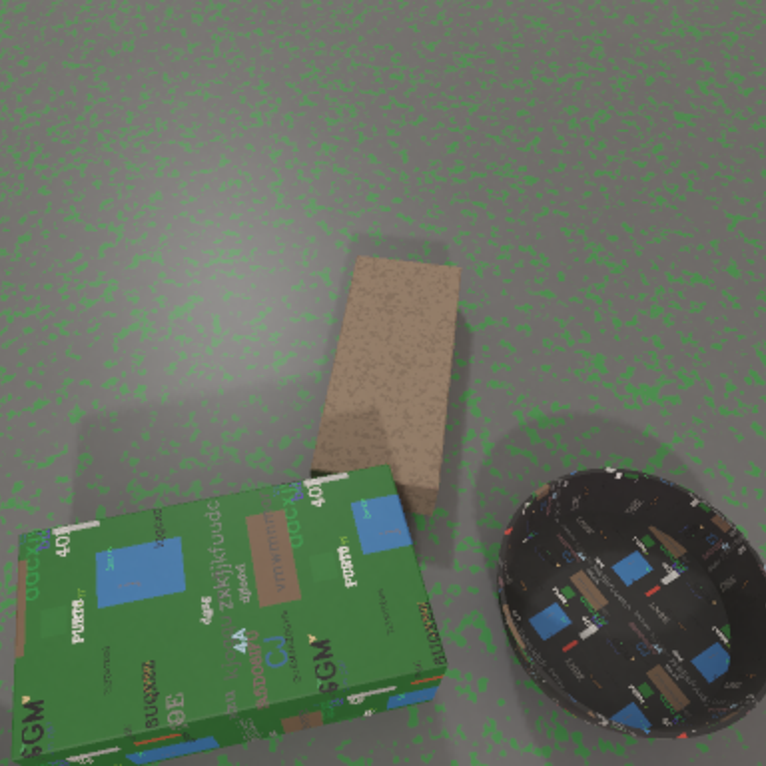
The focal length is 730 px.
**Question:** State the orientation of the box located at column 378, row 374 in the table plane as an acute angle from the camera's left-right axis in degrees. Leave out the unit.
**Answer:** 82

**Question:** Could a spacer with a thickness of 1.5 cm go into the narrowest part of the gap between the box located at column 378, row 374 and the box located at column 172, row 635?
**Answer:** No.

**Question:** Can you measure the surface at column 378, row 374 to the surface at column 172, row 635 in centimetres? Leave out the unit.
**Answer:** 17.1

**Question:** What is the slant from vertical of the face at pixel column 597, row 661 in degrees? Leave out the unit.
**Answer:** 90

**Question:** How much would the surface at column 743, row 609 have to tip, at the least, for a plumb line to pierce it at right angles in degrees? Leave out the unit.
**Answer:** 77

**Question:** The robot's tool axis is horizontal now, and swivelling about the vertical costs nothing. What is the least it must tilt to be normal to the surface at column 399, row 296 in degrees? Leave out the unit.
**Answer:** 90

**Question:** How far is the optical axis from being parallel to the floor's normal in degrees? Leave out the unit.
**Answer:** 35

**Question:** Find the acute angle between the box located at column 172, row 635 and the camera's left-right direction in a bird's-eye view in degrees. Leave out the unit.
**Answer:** 14

